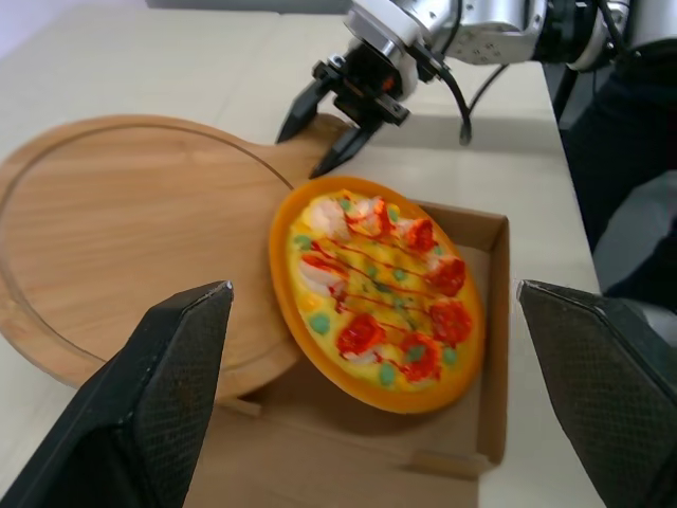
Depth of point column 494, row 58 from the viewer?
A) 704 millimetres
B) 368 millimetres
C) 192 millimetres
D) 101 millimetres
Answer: B
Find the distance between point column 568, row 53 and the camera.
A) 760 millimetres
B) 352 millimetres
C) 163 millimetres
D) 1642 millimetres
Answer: B
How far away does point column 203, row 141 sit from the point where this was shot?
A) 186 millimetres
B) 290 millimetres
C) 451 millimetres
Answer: B
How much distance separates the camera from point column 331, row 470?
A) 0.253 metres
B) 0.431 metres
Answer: A
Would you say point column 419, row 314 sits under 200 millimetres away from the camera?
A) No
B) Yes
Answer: A
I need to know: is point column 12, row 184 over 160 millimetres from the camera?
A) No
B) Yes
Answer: B
